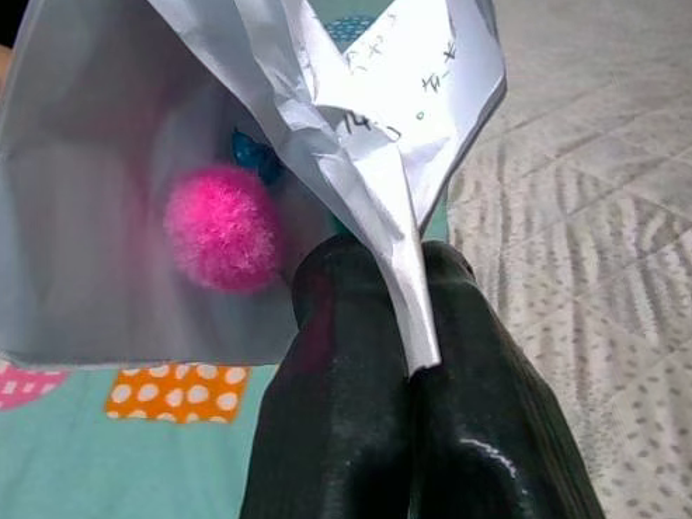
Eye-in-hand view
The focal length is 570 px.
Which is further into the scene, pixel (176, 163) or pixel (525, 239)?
pixel (525, 239)
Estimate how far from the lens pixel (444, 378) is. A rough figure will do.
0.06 metres
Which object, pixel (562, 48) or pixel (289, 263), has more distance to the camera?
pixel (562, 48)
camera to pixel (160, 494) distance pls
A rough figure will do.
0.45 metres
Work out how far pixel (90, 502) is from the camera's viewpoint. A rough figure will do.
0.45 metres
